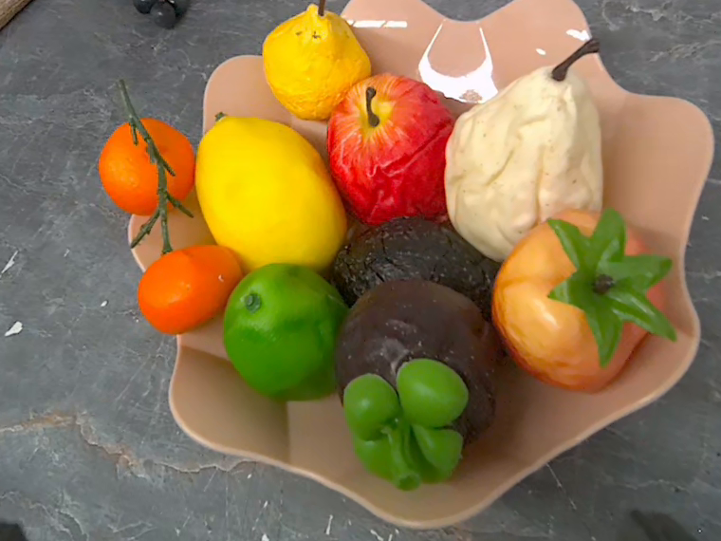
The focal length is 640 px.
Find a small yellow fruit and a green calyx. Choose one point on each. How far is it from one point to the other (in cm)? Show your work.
Small yellow fruit: pixel (313, 51), depth: about 31.1 cm
Green calyx: pixel (610, 285), depth: about 19.5 cm
Difference in the image plane: about 12.8 cm
Depth difference = 31.1 - 19.5 = 11.6 cm
Total distance = sqrt(difference in the image plane^2 + depth difference^2) = sqrt(12.8^2 + 11.6^2) = 17.3 cm
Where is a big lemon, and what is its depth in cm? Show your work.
Location: (268, 194)
Edges: (197, 193), (337, 195)
Span in pixels = sqrt((337 - 197)^2 + (195 - 193)^2) = 140 px
Physical span: about 6.3 cm
Distance from the camera = focal length * physical span / span in pixels = 640 * 6.3 / 140 = 28.8 cm
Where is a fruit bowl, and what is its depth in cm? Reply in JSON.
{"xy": [465, 59], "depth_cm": 34.9}
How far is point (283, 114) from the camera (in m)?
0.354
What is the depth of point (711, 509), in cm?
24.3
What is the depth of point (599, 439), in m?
0.266
